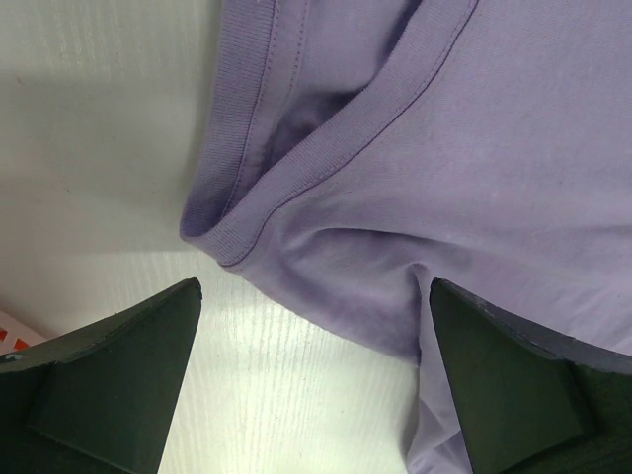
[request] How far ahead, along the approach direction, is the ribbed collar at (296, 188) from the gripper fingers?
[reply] 0.032m forward.
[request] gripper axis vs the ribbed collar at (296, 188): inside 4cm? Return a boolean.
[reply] True
